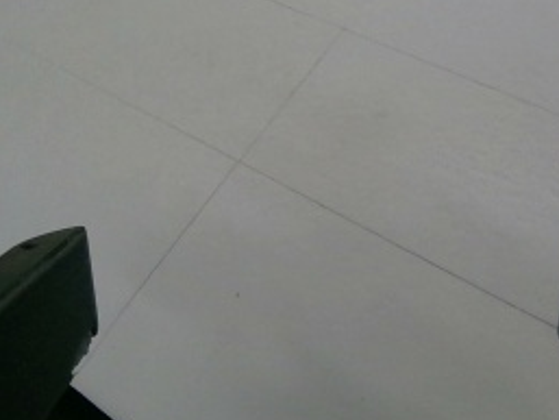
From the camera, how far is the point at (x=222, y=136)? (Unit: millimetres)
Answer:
approximately 217mm
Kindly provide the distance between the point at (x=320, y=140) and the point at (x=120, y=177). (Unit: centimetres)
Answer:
approximately 9.0cm
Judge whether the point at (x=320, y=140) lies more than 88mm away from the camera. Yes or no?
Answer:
yes
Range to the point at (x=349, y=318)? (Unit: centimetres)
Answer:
approximately 17.5cm
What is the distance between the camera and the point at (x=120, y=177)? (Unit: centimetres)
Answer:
approximately 21.0cm
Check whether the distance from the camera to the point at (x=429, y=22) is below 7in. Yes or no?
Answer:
no
